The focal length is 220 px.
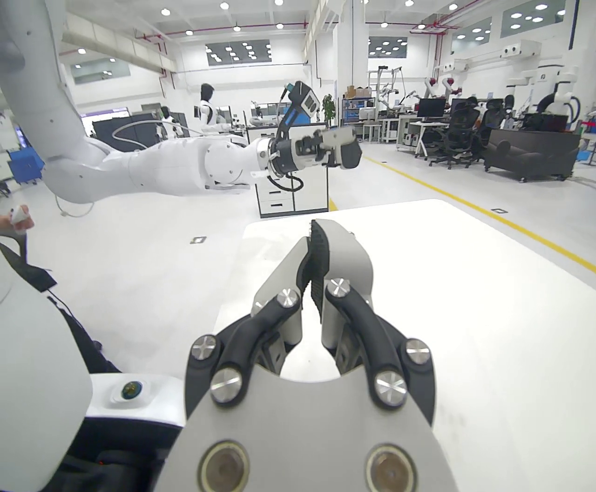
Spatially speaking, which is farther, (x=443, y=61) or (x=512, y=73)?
(x=443, y=61)

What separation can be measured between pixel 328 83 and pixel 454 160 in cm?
415.3

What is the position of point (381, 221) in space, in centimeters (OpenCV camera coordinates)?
(21.3, -3.7, 60.8)

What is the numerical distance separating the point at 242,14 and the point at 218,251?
6.707 metres

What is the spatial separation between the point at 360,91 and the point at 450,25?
11.212 ft

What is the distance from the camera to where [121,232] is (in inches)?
108.69

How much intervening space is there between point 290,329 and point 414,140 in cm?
581.5

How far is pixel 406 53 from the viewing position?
610.5 centimetres

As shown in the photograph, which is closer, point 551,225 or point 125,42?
point 551,225

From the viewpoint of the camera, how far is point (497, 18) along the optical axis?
4.955 m

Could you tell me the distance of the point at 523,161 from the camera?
9.769 feet

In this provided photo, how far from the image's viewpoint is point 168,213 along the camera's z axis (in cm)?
323.0

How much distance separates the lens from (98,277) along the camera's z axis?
191.8 centimetres

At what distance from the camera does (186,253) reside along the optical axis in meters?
2.185

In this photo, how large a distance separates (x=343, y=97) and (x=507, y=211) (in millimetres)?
4930

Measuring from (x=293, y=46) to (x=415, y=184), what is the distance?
5443 millimetres

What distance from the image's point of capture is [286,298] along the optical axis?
83mm

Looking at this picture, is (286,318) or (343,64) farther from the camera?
(343,64)

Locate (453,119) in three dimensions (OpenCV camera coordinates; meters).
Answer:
(2.693, -2.068, 3.894)

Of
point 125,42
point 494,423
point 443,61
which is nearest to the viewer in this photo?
point 494,423

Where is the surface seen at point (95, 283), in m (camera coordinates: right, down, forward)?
(-1.855, 0.431, 1.851)

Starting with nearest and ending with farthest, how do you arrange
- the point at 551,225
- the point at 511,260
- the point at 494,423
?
the point at 494,423
the point at 511,260
the point at 551,225

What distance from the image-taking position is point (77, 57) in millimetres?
4779
